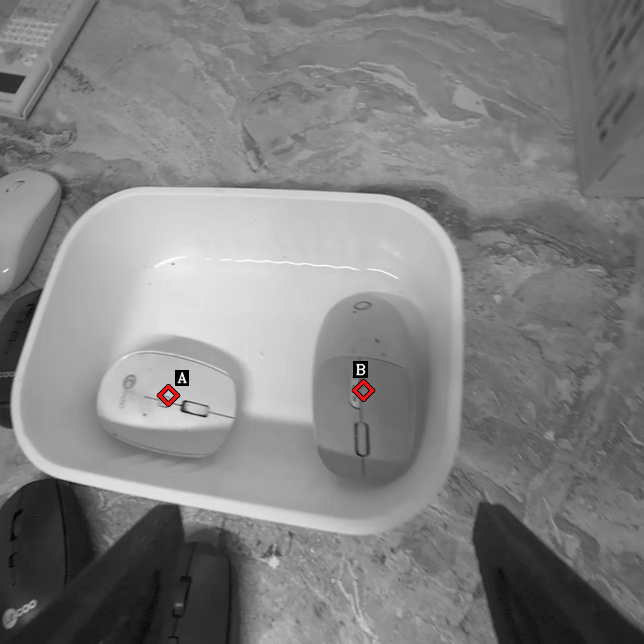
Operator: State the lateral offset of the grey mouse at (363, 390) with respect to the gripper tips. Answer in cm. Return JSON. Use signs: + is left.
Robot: {"left_cm": -1.7}
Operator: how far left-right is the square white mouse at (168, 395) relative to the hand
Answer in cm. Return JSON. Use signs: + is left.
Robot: {"left_cm": 10.7}
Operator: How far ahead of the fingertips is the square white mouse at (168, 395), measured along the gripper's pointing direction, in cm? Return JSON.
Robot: {"result_cm": 12.4}
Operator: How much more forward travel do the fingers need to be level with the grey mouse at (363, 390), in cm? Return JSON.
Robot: {"result_cm": 10.4}
